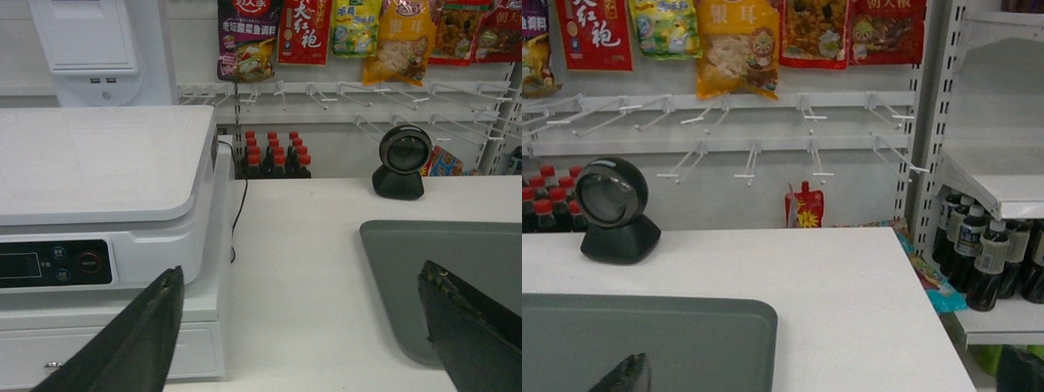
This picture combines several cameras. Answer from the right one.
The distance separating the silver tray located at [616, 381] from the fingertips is 42mm.
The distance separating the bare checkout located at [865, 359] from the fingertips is 394mm.
